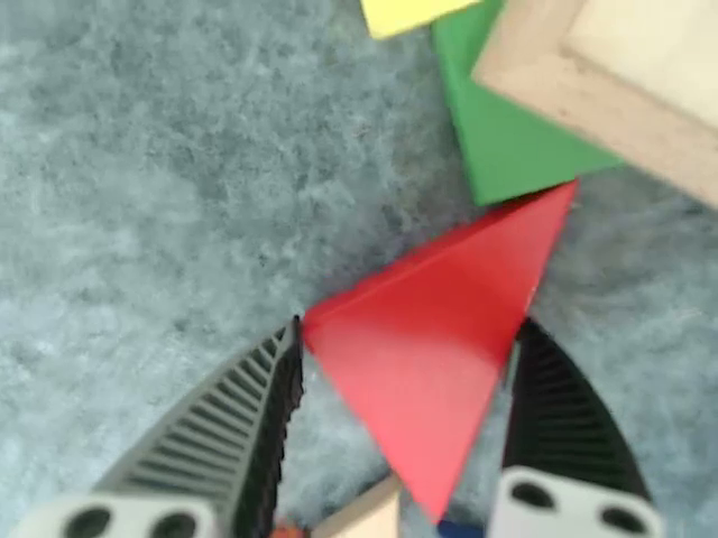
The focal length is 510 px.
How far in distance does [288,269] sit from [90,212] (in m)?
0.049

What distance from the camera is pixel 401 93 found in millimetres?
106

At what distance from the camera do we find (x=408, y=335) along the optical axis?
11.0cm

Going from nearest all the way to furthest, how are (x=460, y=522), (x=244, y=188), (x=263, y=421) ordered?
(x=263, y=421)
(x=244, y=188)
(x=460, y=522)

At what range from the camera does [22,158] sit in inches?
4.69

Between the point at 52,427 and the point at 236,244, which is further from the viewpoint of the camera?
the point at 52,427

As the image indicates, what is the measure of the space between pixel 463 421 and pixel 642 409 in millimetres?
46

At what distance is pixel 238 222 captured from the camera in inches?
4.67

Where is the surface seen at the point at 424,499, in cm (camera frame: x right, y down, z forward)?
(1.7, 5.7, 12.7)

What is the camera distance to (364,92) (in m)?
0.107

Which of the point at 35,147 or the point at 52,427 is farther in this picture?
the point at 52,427

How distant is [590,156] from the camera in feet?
0.324

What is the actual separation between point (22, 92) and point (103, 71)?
0.021m

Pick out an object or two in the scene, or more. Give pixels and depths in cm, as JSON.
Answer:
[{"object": "red triangle", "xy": [438, 337], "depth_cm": 11.0}]

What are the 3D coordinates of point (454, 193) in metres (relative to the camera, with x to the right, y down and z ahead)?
(0.021, -0.017, 0.111)

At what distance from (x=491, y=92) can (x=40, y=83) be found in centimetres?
9.8

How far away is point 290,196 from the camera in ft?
0.379

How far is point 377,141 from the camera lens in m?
0.110
